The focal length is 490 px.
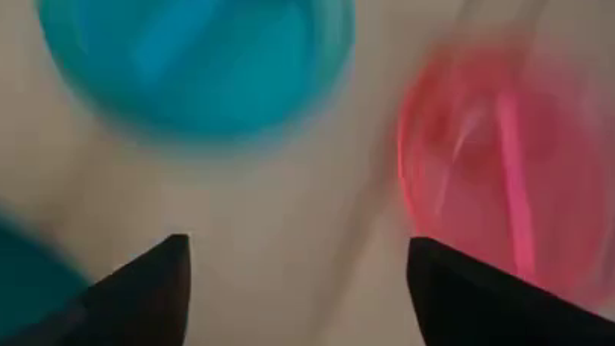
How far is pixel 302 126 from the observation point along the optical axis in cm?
25.0

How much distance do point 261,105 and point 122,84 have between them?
0.222ft

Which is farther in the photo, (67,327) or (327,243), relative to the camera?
(327,243)

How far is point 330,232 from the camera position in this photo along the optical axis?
0.243 m

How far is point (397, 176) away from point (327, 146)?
4.1cm

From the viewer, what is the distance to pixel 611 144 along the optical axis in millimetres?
318

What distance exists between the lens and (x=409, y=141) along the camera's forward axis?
269 mm

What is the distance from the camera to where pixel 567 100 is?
31.4cm

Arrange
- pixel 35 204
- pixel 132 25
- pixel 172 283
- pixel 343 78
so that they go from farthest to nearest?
1. pixel 343 78
2. pixel 132 25
3. pixel 35 204
4. pixel 172 283

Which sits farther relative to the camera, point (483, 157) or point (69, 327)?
point (483, 157)

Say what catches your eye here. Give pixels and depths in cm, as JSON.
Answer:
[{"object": "teal plate", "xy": [198, 11], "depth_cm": 24.4}]

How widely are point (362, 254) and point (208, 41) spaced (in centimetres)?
13.0

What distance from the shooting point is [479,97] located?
29.2cm

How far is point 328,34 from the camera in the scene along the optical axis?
0.267m

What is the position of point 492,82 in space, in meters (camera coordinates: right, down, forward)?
(0.107, -0.053, 0.298)

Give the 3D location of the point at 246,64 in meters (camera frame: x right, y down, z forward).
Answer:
(-0.031, -0.055, 0.247)

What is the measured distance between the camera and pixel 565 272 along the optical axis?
0.935 ft

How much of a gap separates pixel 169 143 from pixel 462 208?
6.19 inches
